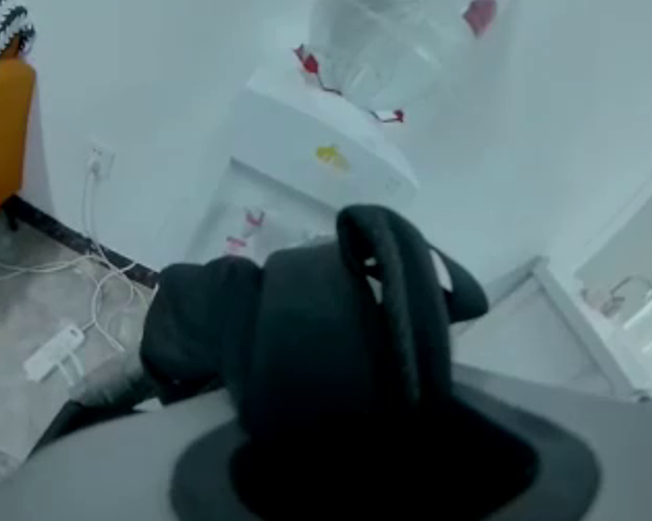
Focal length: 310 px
Q1. What is the true 3D distance from the surface at <385, 177> to the surface at <428, 36> (cm)? Just the number.
A1. 20.7

Q2. What is the depth separation between the surface at <476, 63> and the surface at <484, 196>, the farther of the two (cm)? Just the number.
A2. 23.2

Q3. How far from the camera would you say the surface at <385, 177> is (cm)? Just the number.
A3. 43.2

Q4. In this picture, how far from the camera is the surface at <428, 36> (cm)? Just the number.
A4. 33.5

Q5. what is distance of the surface at <468, 113> to the camera
(Unit: cm) Just the number.
A5. 62.6

Q6. Please estimate how far the surface at <484, 196> lies from the surface at <187, 96>. (Unit: cm) Just the number.
A6. 77.8

Q7. Estimate the real-world distance between the surface at <468, 113> and the surface at <476, 63>. (Unit: cm) Just the number.
A7. 11.7

